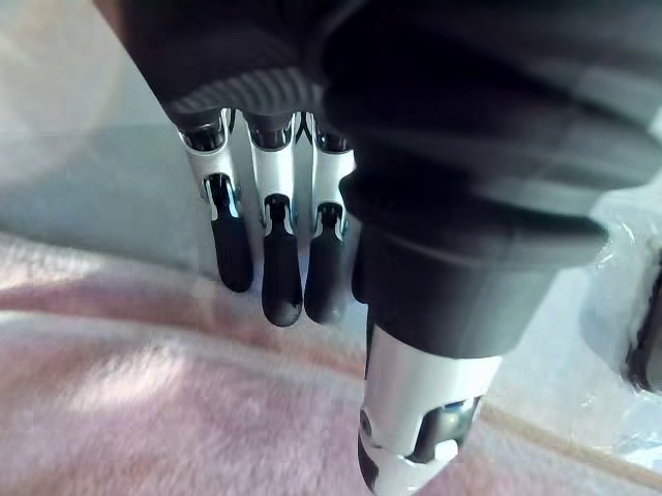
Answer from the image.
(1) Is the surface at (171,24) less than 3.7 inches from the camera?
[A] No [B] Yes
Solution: B
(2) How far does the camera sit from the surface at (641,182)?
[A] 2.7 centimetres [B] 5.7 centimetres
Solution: B
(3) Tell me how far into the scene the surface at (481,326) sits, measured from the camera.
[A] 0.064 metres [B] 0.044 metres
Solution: A
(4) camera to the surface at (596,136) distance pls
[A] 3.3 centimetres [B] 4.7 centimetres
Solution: B
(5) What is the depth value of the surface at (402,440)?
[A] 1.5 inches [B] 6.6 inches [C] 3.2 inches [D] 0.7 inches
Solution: C
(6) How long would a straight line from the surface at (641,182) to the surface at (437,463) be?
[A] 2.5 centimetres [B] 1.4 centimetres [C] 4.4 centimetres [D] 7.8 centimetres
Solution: D
